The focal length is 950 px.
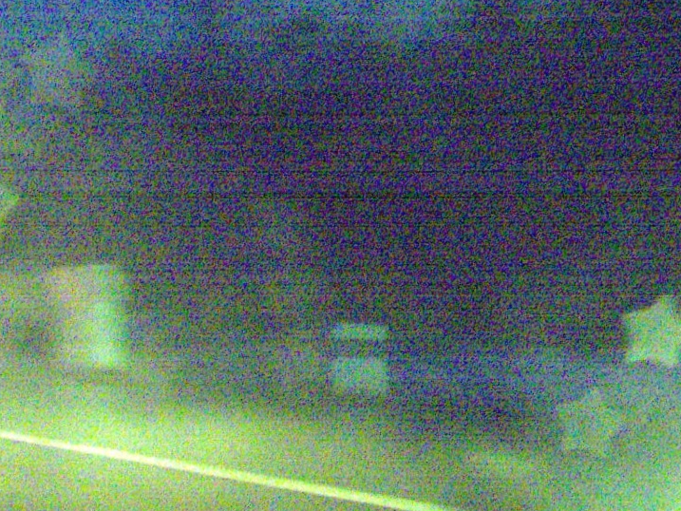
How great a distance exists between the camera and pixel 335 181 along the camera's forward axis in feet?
67.5

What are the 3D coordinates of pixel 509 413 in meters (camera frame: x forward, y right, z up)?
(10.77, 1.93, -1.76)

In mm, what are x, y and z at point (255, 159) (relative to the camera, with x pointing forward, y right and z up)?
(26056, -2343, 2562)

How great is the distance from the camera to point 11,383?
651 inches

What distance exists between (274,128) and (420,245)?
9649mm

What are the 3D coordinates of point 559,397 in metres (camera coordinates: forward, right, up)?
(13.49, 3.13, -1.97)

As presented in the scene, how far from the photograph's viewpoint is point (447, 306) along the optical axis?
17584 mm

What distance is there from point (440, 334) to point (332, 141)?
8716 mm

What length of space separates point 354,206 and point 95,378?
665cm

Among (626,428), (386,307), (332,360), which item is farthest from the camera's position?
(386,307)

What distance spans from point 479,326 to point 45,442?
27.1 feet

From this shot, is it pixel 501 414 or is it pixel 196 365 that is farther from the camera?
pixel 196 365

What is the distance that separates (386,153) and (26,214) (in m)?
14.9

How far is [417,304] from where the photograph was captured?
18276mm

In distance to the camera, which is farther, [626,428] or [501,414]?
[501,414]

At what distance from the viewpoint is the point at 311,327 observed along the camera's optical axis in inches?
751

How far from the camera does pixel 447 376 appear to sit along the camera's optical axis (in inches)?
600

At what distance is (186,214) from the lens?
2528 centimetres

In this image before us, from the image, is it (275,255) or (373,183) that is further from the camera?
(275,255)

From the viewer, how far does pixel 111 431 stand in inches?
683

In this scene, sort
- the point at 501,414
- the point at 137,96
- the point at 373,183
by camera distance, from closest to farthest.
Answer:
the point at 501,414 → the point at 373,183 → the point at 137,96

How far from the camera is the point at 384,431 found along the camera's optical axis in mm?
18123

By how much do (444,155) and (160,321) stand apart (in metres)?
7.63
